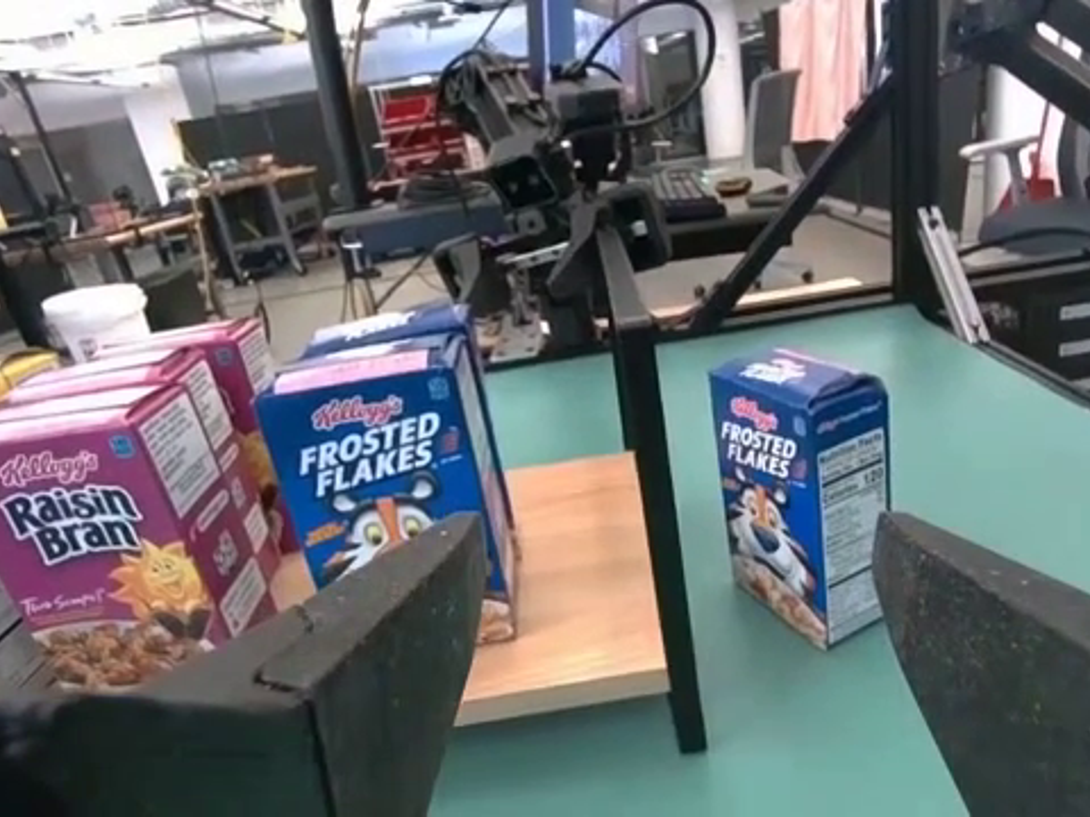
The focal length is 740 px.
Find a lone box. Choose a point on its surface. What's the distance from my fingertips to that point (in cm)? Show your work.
Where the fingertips would meet: pixel (683, 544), depth ≈ 11.0 cm
Lone box: pixel (800, 493), depth ≈ 32.0 cm
Ahead = object depth - fingertip depth = 32.0 - 11.0 = 21.0 cm
Right of the fingertips ≈ 7.0 cm
Down from the fingertips ≈ 1.5 cm
Total distance = √(ahead² + right² + down²) = √(21.0² + 7.0² + 1.5²) = 22.2 cm
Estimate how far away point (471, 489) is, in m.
0.280
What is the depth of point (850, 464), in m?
0.315
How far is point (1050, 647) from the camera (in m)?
0.068
